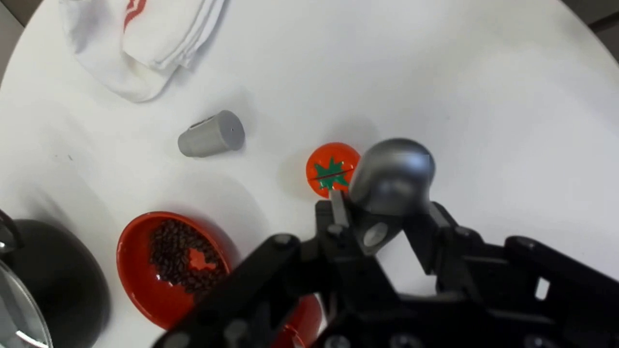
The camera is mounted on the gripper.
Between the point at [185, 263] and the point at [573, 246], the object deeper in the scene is the point at [185, 263].
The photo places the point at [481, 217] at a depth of 36 cm.
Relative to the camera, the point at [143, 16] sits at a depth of 39 cm.
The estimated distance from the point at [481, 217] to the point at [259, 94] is 27 cm.
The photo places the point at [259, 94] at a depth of 40 cm.
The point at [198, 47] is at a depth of 41 cm.
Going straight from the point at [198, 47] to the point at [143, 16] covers 6 cm.
